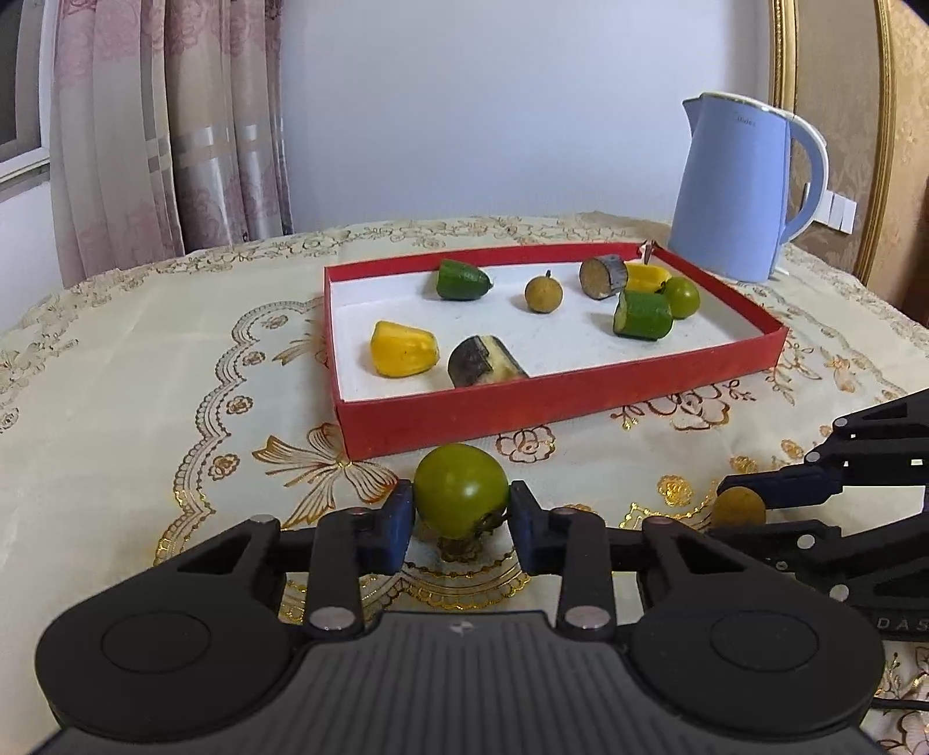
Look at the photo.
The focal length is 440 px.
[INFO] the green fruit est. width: 0.033 meters
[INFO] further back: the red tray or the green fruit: the red tray
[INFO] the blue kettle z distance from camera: 0.404 meters
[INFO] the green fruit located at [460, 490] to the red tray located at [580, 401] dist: 0.105 meters
